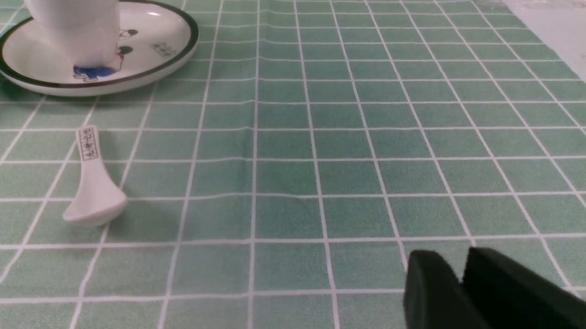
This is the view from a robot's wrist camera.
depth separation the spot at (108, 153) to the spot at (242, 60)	11.1 centimeters.
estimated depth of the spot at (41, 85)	35.6 centimeters.
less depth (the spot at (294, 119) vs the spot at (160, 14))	The spot at (294, 119).
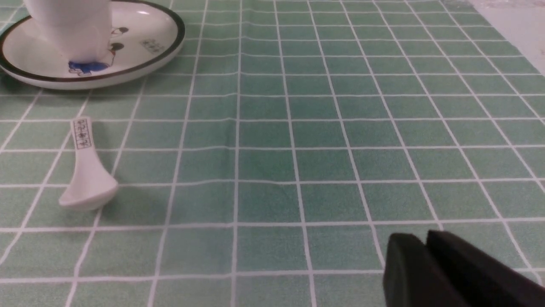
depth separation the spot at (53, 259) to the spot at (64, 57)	16.0 centimeters.
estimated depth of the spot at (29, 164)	31.0 centimeters.
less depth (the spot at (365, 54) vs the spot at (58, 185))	The spot at (58, 185).
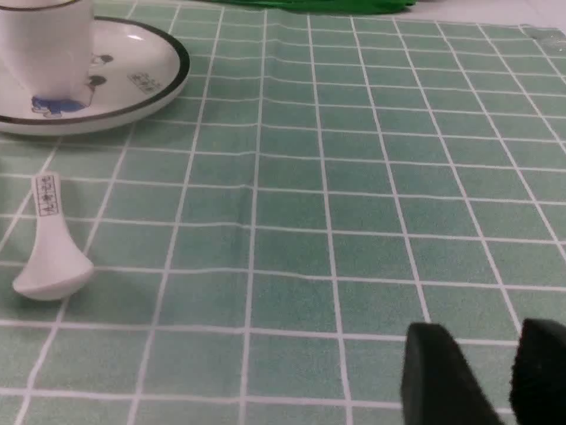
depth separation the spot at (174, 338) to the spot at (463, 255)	6.0 centimeters.
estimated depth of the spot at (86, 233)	32.7 centimeters.
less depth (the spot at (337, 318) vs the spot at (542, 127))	The spot at (337, 318).
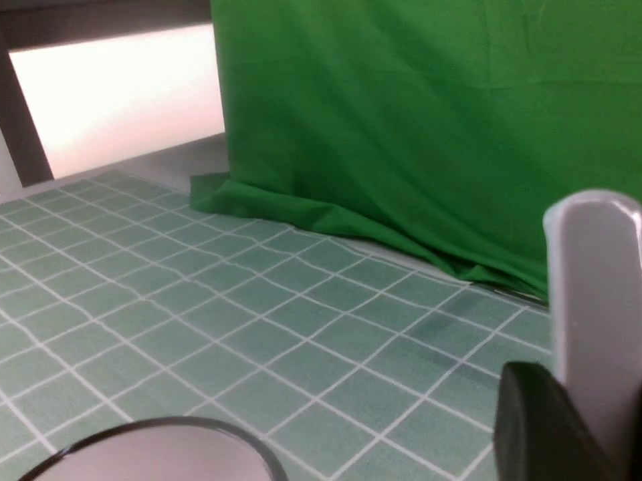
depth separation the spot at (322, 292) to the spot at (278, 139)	13.2 centimeters.
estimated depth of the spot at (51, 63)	137.7 centimeters.
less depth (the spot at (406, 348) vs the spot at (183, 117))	The spot at (406, 348).
